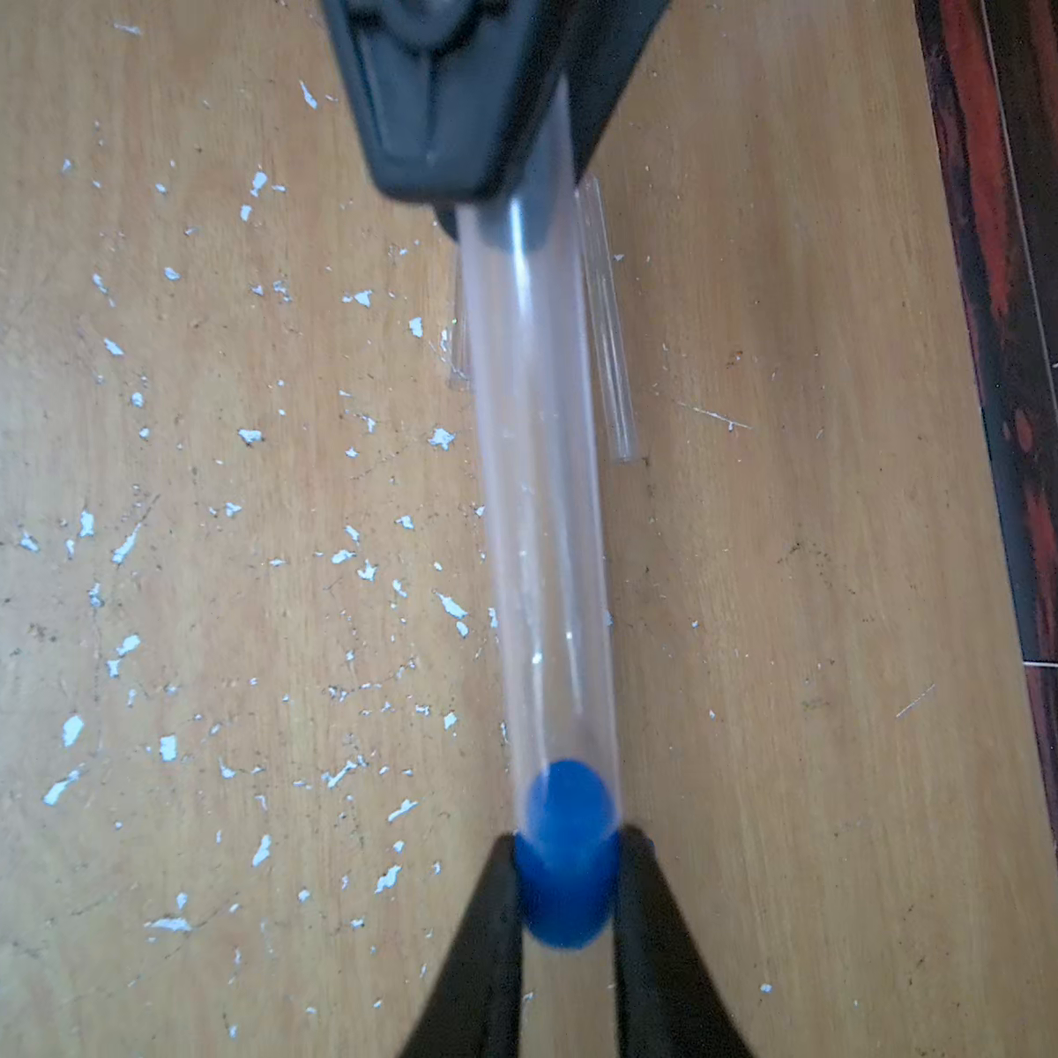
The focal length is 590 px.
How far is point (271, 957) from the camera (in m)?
0.22
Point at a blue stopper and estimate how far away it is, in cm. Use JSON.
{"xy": [563, 879], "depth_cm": 8.3}
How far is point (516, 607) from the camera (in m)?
0.09
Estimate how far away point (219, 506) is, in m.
0.23
